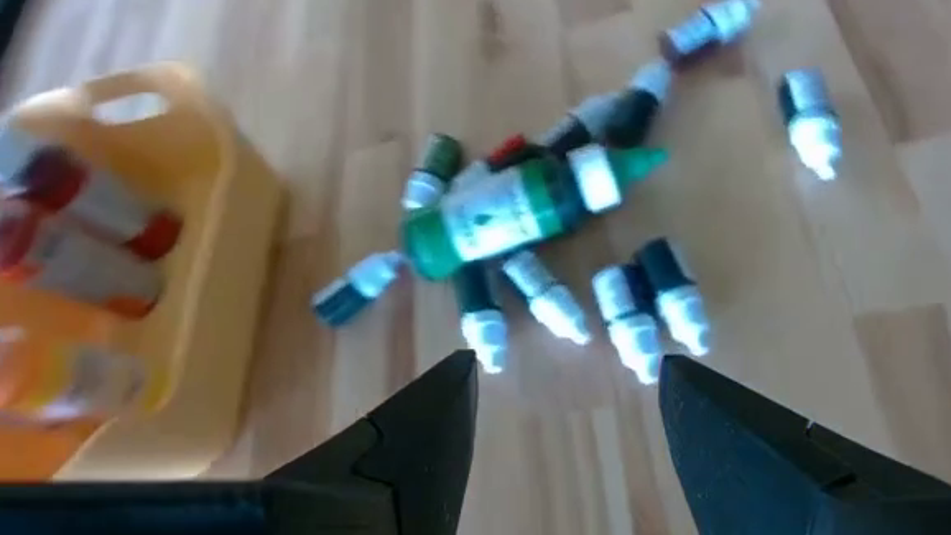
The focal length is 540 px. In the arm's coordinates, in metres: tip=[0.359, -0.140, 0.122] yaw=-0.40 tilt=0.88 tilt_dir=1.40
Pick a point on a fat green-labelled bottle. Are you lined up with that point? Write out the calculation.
Fat green-labelled bottle: at (512, 218)
Where the gripper would land if lowered vertically: (636, 474)
Offset right in the picture ≈ -0.042 m
Offset up in the picture ≈ 0.105 m
Picture right, in the arm's axes = (cos(yaw), sin(yaw)) = (cos(-0.40), sin(-0.40)) = (0.921, -0.389)
Picture up, in the arm's axes = (-sin(yaw), cos(yaw)) = (0.389, 0.921)
Move = offset right × picture right + offset up × picture up = -0.042 × (0.921, -0.389) + 0.105 × (0.389, 0.921) = (0.002, 0.113) m
Target = tip + move = (0.359, -0.140) + (0.002, 0.113) = (0.361, -0.027) m
Length of the move = √(0.002² + 0.113²) = 0.113 m
Lined up (within 0.02 m)? 0.113 ≥ 0.02, so no
